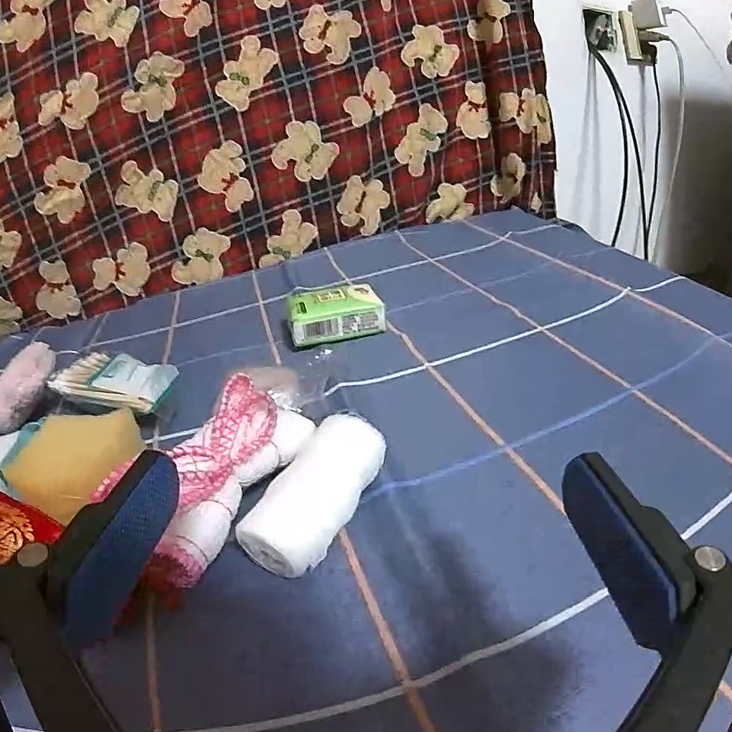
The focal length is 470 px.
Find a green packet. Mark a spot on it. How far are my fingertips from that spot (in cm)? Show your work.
Where the fingertips would meet: pixel (372, 450), depth ≈ 12.9 cm
Green packet: pixel (337, 314), depth ≈ 33.4 cm
Forward = object depth − fingertip depth = 33.4 − 12.9 = 20.5 cm
Right of the fingertips ≈ -2.3 cm
Down from the fingertips ≈ -4.1 cm
Straight-line distance = √(forward² + right² + down²) = √(20.5² + (-2.3)² + (-4.1)²) = 21.0 cm
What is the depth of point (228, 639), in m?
0.14
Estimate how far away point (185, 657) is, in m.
0.13
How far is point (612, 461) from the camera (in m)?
0.19
